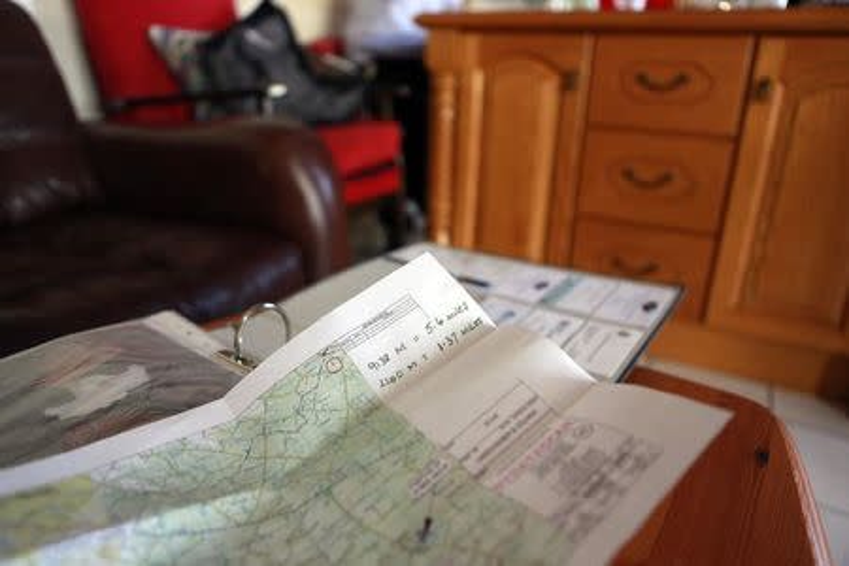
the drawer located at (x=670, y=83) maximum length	1 foot
